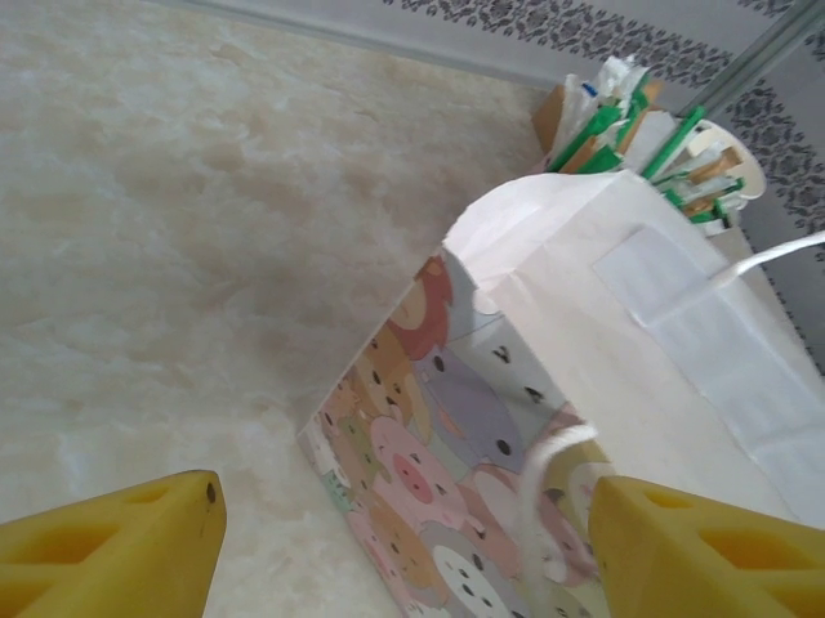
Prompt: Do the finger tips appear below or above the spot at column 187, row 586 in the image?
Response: In the image, the finger tips are above the spot at column 187, row 586.

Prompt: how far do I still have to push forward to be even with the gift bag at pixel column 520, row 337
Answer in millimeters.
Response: Still 63 mm.

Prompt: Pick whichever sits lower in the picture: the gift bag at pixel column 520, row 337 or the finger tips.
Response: The finger tips are lower in the picture.

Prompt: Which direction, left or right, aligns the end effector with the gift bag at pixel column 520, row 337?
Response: Right, judging by the image.

